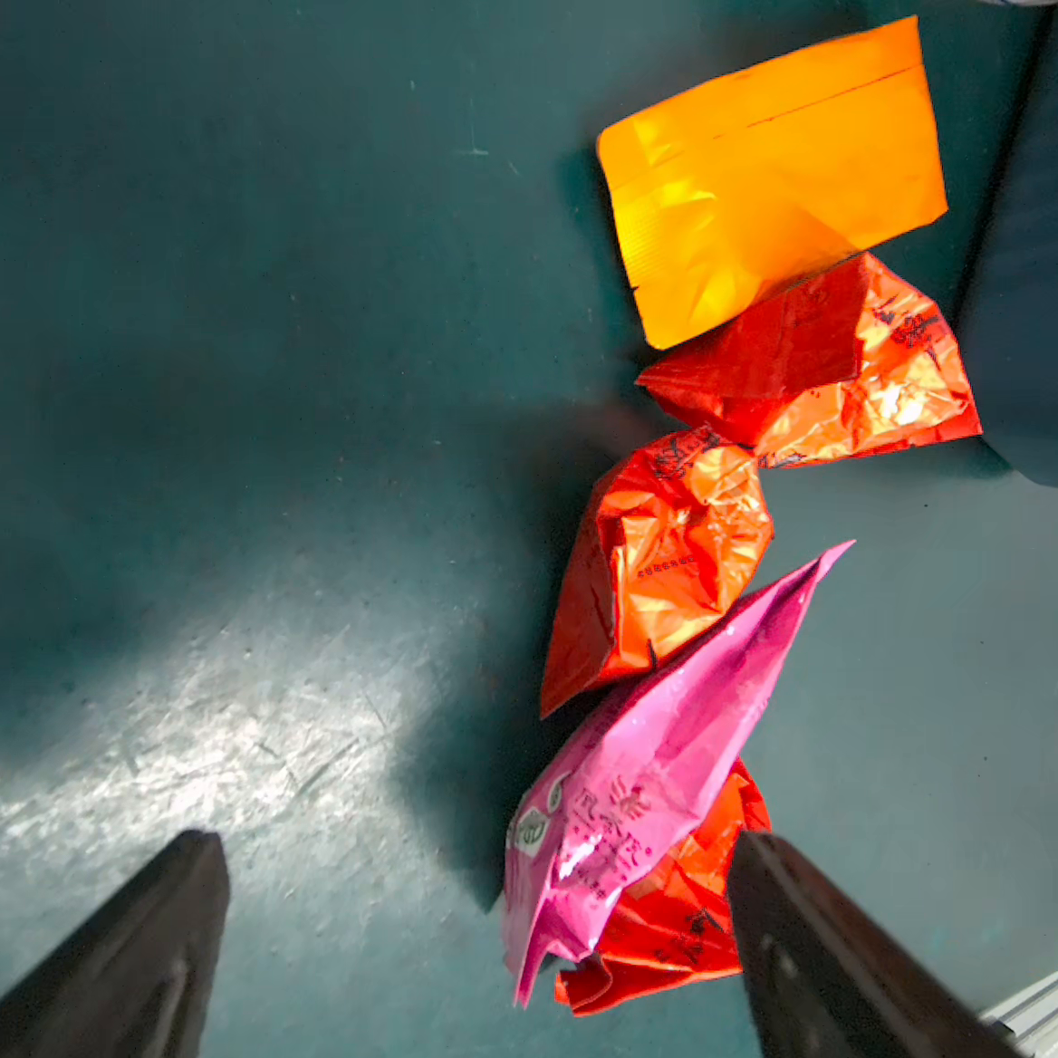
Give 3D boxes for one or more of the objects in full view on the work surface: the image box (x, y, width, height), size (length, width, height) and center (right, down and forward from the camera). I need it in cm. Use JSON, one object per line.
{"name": "orange foil packet", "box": [541, 428, 233, 289], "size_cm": [7.4, 3.9, 3.7], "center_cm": [2.4, 0.8, 16.5]}

